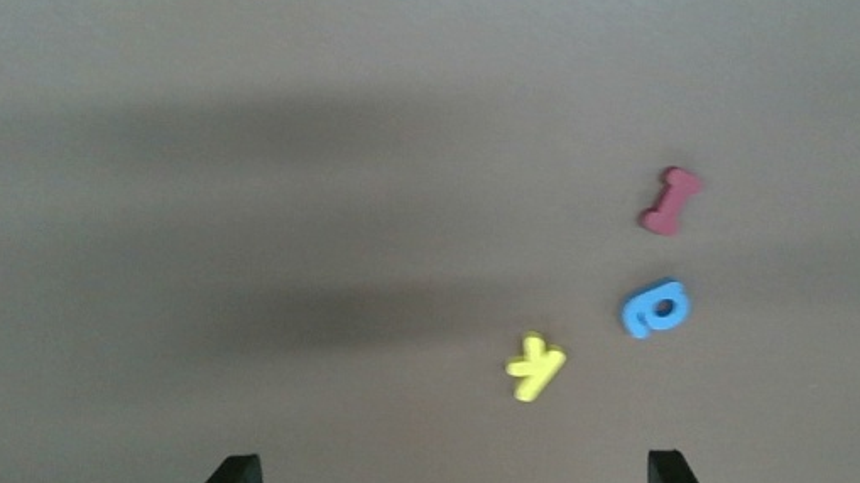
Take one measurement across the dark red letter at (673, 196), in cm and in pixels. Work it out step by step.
Actual size ≈ 3.2 cm
Edges: (655, 231), (687, 172)
Size in the image = √((687 − 655)² + (231 − 172)²) = 67 px
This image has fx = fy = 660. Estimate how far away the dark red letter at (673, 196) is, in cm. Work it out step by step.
Depth = focal length × actual size ÷ size in the image = 660 × 3.2 ÷ 67 = 31.5 cm
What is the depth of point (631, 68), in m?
0.30
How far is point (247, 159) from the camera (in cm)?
29.9
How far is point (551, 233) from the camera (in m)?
0.32
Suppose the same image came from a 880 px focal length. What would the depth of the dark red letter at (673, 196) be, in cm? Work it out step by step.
Depth = focal length × actual size ÷ size in the image = 880 × 3.2 ÷ 67 = 42.0 cm
